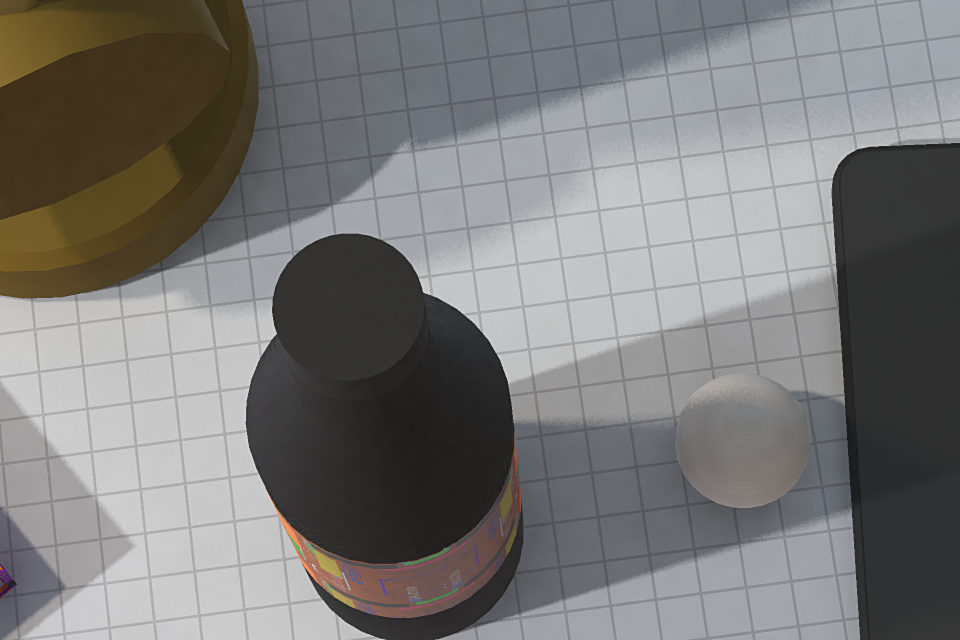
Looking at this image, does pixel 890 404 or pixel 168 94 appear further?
pixel 890 404

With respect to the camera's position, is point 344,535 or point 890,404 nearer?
point 344,535

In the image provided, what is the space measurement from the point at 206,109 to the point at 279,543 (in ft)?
0.39

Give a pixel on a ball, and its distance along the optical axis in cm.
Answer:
[742,440], 81.0 cm

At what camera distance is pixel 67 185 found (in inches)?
31.63

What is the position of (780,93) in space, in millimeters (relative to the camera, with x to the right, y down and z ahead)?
(83, -62, 871)

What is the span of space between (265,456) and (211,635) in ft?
0.49

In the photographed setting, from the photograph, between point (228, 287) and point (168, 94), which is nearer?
point (168, 94)

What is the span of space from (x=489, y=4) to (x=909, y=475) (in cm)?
17.6

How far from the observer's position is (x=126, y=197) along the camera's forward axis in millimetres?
833

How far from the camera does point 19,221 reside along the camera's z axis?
32.76 inches

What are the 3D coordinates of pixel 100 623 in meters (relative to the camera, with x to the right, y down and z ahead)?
(-0.101, 0.081, 0.839)

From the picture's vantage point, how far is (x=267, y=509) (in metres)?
0.85

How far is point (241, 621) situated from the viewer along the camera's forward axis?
2.750ft

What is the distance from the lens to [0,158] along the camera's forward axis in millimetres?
765

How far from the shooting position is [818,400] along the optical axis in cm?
84.8

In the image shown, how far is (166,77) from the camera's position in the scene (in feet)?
2.52

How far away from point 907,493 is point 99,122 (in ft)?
0.77
